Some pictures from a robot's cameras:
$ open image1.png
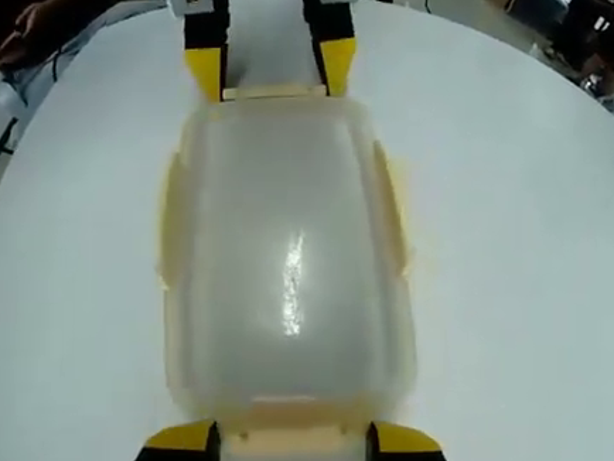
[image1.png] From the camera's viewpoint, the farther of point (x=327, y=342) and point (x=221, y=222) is point (x=221, y=222).
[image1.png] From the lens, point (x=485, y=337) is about 129 millimetres away.
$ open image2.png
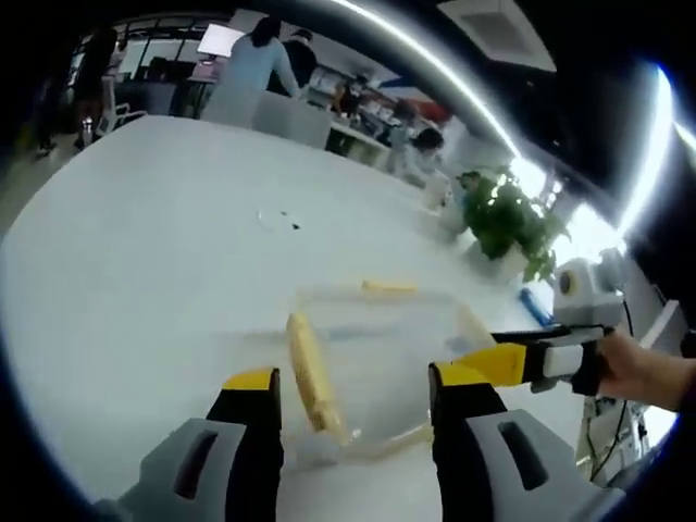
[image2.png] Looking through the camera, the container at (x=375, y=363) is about 198 millimetres away.
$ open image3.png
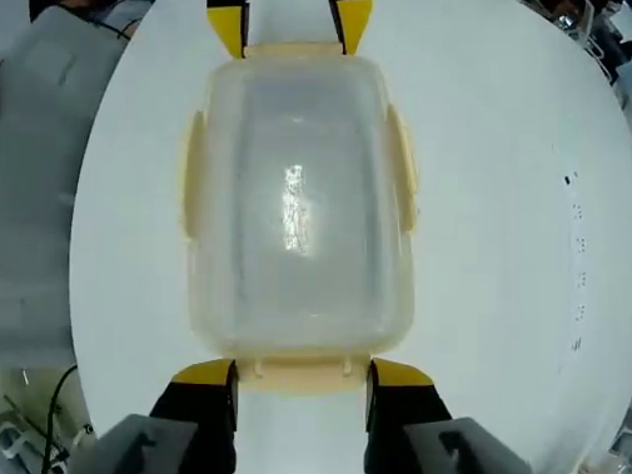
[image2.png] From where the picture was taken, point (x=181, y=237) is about 194 millimetres away.
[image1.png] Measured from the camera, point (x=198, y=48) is 143 millimetres away.
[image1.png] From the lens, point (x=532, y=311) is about 137 millimetres away.
